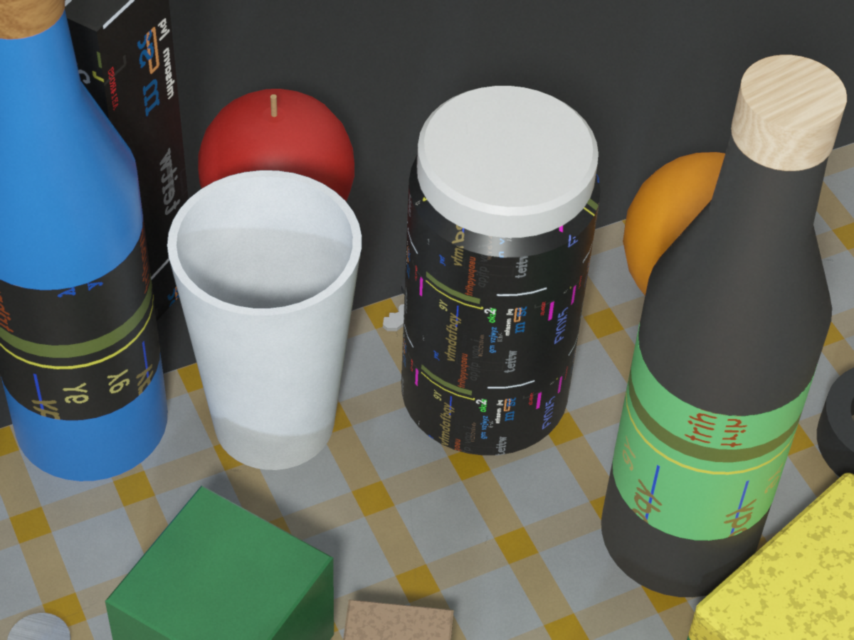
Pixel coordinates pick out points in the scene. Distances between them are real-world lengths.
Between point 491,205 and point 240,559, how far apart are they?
0.482 feet

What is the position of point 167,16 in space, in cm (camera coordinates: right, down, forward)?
(-9.3, -10.9, 65.7)

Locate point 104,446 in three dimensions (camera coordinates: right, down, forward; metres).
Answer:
(-0.121, 0.048, 0.691)

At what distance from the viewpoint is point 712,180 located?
726 mm

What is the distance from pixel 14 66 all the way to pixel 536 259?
0.18 metres

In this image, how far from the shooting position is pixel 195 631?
604 millimetres

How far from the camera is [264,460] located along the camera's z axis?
70.6 cm

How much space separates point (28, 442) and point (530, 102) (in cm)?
23.2

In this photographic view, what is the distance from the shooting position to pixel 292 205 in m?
0.67

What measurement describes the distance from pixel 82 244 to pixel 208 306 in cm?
4.9

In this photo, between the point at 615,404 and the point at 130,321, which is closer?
the point at 130,321

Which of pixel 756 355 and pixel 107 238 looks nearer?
pixel 756 355

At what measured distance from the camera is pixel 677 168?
2.417 feet

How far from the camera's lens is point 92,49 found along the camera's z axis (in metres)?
0.63

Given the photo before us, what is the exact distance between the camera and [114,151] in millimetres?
604

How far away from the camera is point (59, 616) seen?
66.8 cm

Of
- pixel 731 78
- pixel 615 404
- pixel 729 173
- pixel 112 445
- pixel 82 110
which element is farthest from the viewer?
pixel 731 78
